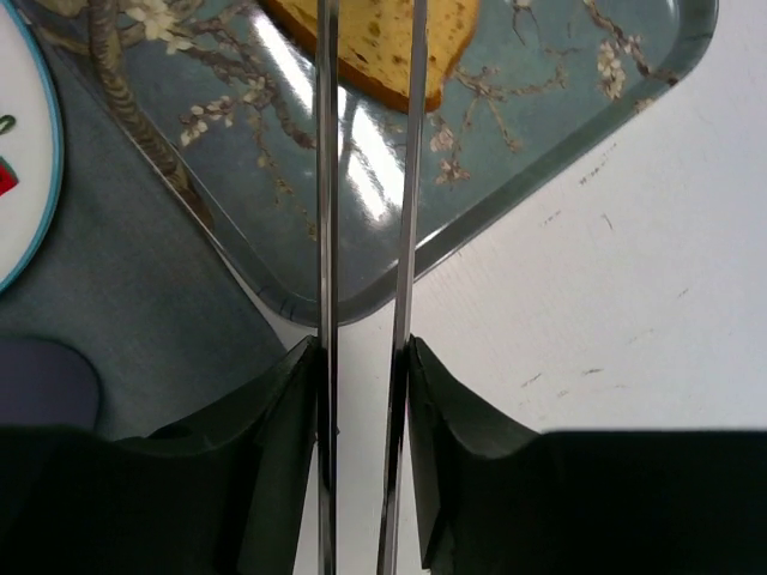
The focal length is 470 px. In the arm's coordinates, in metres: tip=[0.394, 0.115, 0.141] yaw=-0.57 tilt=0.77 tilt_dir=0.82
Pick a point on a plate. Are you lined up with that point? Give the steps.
Plate: at (30, 138)
Where the gripper would land if lowered vertically: (335, 296)
Gap right in the image ≈ -0.146 m
Gap up in the image ≈ 0.080 m
Image right, in the arm's axes = (cos(yaw), sin(yaw)) = (cos(-0.57), sin(-0.57)) = (0.842, -0.540)
Image up, in the arm's axes = (-sin(yaw), cos(yaw)) = (0.540, 0.842)
Move = gap right × image right + gap up × image up = -0.146 × (0.842, -0.540) + 0.080 × (0.540, 0.842) = (-0.080, 0.146) m
New position = tip + move = (0.394, 0.115) + (-0.080, 0.146) = (0.314, 0.261) m
Length of the move = √((-0.080)² + 0.146²) = 0.166 m
Lined up (within 0.02 m)? 0.166 ≥ 0.02, so no
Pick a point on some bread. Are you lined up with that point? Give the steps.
Bread: at (374, 26)
Where the gripper would land if lowered vertically: (335, 296)
Gap right in the image ≈ 0.017 m
Gap up in the image ≈ 0.133 m
Image right, in the arm's axes = (cos(yaw), sin(yaw)) = (cos(-0.57), sin(-0.57)) = (0.842, -0.540)
Image up, in the arm's axes = (-sin(yaw), cos(yaw)) = (0.540, 0.842)
Move = gap right × image right + gap up × image up = 0.017 × (0.842, -0.540) + 0.133 × (0.540, 0.842) = (0.086, 0.103) m
New position = tip + move = (0.394, 0.115) + (0.086, 0.103) = (0.480, 0.218) m
Length of the move = √(0.086² + 0.103²) = 0.134 m
Lined up (within 0.02 m)? 0.134 ≥ 0.02, so no
